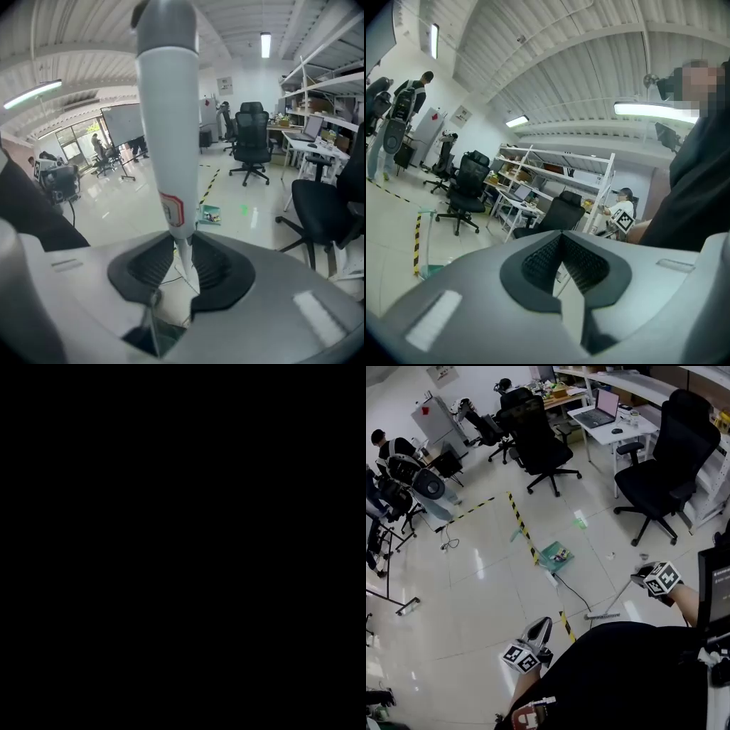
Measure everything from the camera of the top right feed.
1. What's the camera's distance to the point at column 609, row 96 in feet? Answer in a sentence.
I'd estimate 4.5 ft.
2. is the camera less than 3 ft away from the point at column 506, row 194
no
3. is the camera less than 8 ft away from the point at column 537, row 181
no
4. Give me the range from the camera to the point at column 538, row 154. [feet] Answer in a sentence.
The camera is 9.2 ft from the point at column 538, row 154.
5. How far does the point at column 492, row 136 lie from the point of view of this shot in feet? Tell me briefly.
Depth: 11.9 ft.
